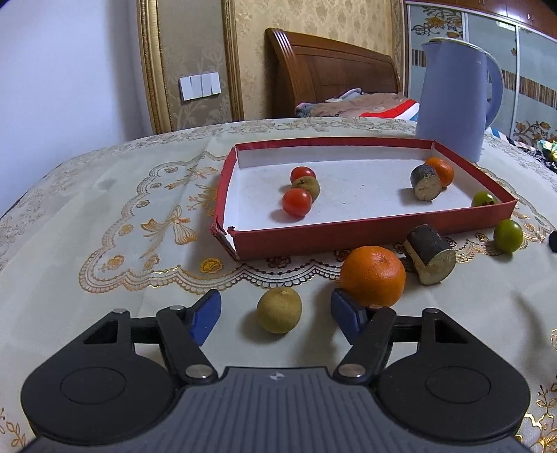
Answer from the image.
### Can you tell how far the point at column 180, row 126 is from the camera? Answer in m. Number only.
0.858

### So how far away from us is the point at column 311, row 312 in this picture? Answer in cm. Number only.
16.2

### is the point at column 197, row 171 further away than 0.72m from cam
No.

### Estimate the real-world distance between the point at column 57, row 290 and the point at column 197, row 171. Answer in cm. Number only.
23.4

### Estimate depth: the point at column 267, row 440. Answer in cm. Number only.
3.9

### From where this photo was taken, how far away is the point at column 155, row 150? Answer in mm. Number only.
474

